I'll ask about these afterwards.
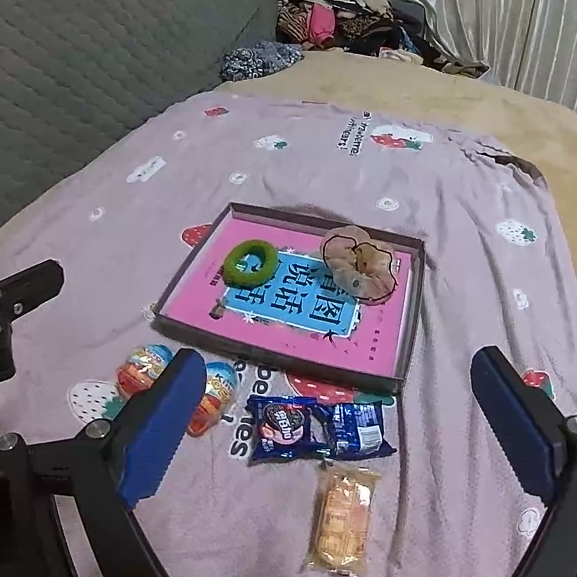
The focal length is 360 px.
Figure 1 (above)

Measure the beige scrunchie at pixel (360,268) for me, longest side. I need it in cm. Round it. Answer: 11
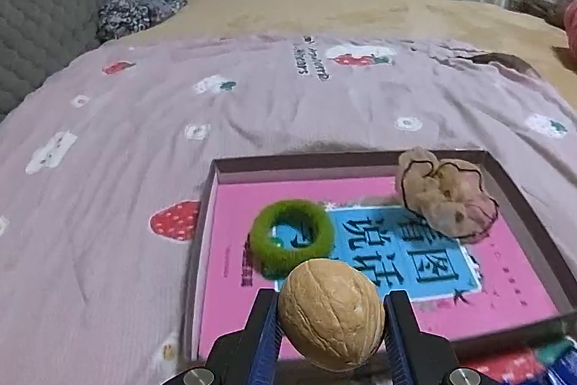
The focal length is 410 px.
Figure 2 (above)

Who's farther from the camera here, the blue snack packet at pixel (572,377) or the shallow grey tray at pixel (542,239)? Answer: shallow grey tray
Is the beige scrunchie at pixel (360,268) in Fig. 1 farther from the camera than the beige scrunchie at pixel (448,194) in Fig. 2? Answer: yes
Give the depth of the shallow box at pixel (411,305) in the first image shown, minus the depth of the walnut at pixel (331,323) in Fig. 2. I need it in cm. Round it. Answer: 36
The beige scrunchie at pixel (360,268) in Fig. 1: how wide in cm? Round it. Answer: 8
